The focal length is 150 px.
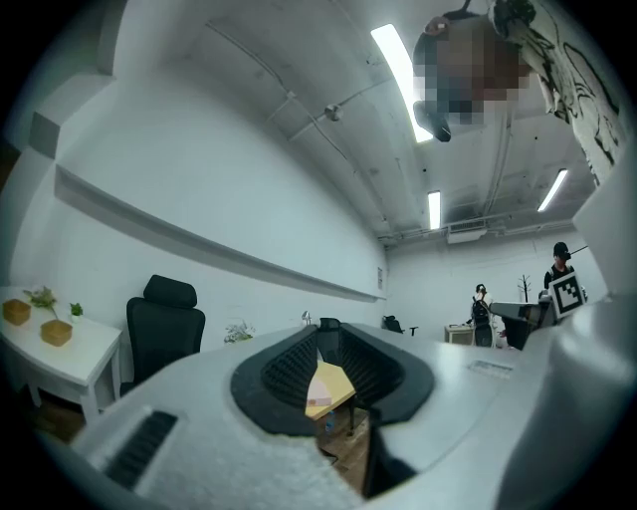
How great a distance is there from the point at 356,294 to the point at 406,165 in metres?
2.426

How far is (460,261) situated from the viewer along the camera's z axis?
3035 millimetres

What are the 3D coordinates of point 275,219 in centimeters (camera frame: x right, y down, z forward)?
(-44.1, -31.1, 137.7)

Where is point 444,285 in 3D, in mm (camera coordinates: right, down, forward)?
(3062, 826, 3112)

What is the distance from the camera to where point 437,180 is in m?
2.200

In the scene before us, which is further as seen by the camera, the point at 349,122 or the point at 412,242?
the point at 412,242

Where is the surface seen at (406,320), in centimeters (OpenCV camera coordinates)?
(217.6, 174.4, 338.0)

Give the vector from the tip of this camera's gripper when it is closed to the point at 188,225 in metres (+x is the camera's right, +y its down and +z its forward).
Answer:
(-0.877, -0.228, 0.679)

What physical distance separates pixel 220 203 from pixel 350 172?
1877 millimetres

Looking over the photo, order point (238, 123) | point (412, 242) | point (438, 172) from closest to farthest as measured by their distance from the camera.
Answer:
1. point (238, 123)
2. point (438, 172)
3. point (412, 242)

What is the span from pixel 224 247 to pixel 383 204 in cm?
297.9

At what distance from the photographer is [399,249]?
418.7 cm

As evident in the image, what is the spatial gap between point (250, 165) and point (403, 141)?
203.4 cm

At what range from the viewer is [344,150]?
71.46 inches

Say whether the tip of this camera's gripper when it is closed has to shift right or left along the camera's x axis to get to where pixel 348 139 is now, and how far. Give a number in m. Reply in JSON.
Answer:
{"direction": "right", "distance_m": 0.372}

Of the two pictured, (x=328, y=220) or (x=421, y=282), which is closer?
(x=328, y=220)

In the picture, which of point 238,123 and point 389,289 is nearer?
point 238,123

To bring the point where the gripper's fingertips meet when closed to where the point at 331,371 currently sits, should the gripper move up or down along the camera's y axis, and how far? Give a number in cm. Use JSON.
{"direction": "down", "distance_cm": 72.9}

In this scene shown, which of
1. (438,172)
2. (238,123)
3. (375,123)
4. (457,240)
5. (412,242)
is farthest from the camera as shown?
(412,242)

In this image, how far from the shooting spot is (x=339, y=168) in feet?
6.840

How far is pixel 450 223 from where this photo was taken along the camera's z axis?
2732 mm

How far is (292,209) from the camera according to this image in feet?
5.158

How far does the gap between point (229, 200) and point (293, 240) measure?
707 mm

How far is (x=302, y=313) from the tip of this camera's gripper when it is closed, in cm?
171.2

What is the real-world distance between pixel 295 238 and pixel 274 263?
37.9cm

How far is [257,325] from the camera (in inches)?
48.06

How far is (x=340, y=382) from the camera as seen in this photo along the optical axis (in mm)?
678
